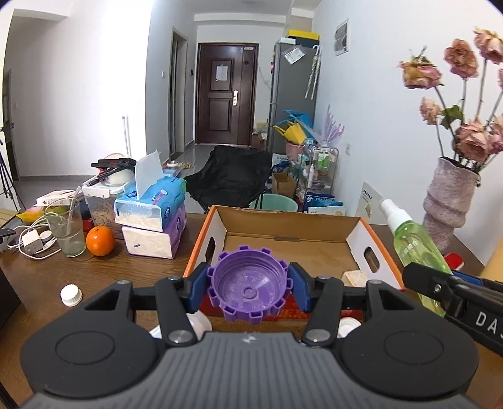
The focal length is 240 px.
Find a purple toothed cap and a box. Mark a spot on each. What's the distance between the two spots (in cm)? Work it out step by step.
Purple toothed cap: pixel (250, 284), depth ≈ 14.8 cm
Box: pixel (283, 183), depth ≈ 227.7 cm
Gap in the image plane ≈ 44.3 cm
Depth gap = 227.7 - 14.8 = 212.9 cm
Straight-line distance = √(gap in the image plane² + depth gap²) = √(44.3² + 212.9²) = 217.5 cm
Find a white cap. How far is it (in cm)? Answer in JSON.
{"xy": [70, 294], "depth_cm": 29.4}
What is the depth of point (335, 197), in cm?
201.7
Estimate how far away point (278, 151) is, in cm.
303.4
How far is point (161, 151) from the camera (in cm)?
308.0
